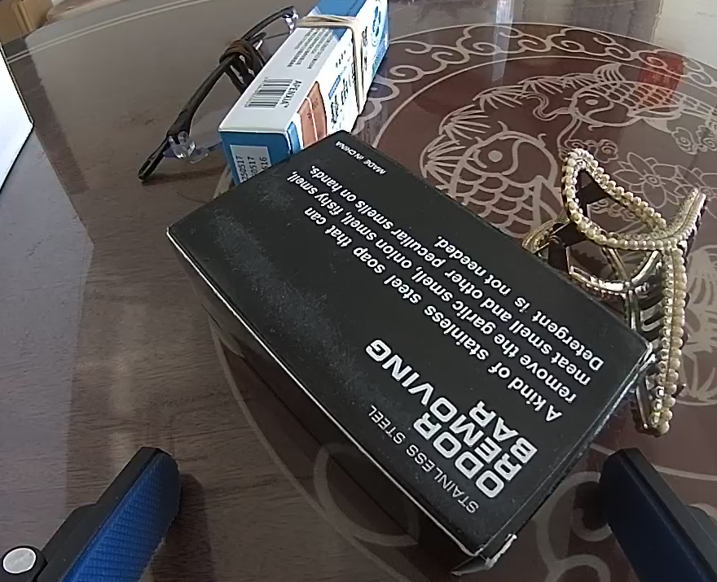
What's the distance to the black odor-removing-bar box at (407, 348) from the camera position (cm)? Answer in JSON.
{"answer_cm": 9.4}
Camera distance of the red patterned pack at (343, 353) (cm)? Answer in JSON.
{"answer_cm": null}
What is the Euclidean distance between pixel (650, 580) and pixel (612, 495) (cm)? Answer in JSON.
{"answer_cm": 2.5}
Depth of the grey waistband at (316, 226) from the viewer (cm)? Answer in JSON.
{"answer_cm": null}
9 centimetres — is pixel (463, 531) closer than that to the camera? Answer in JSON.
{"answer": true}
